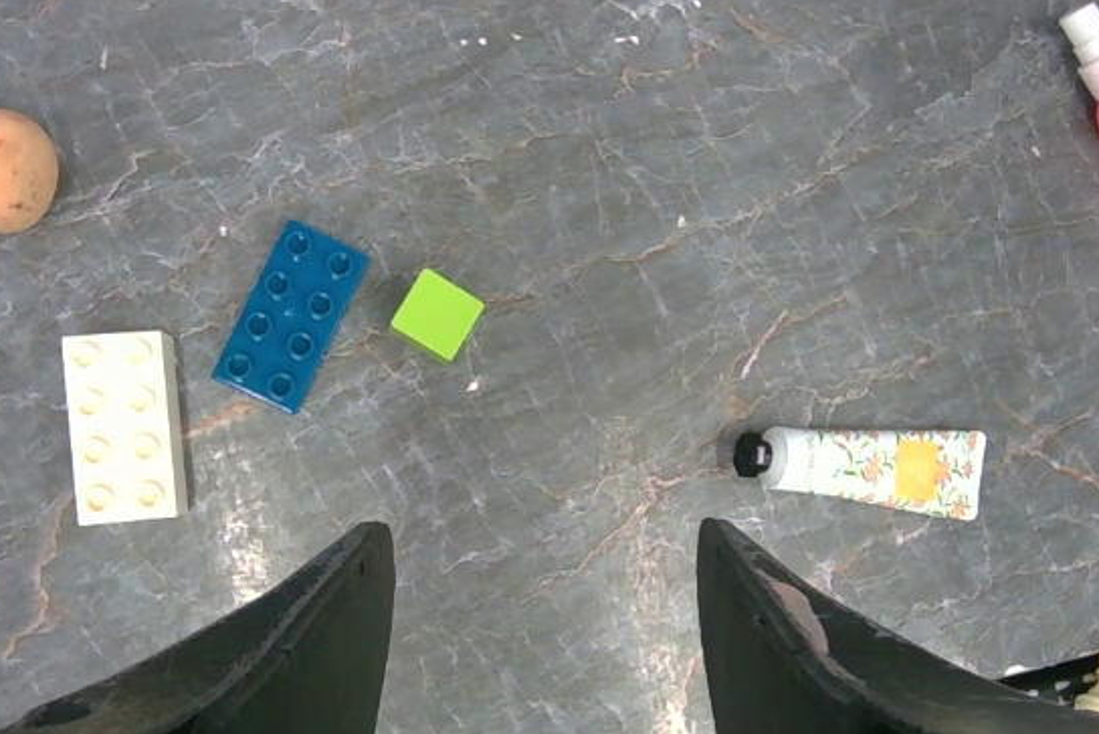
If pixels are streamed from the bottom row upward, does the green brick at pixel 441,308 arrive before the cream tube at pixel 900,470?
no
Which horizontal direction in the image must a gripper holding the cream tube at pixel 900,470 go to deliver it to the green brick at pixel 441,308, left or right?
left
Drag the cream tube at pixel 900,470 horizontally toward the nearest side edge of the frame. Which of its sides is at the front, left or right?
right
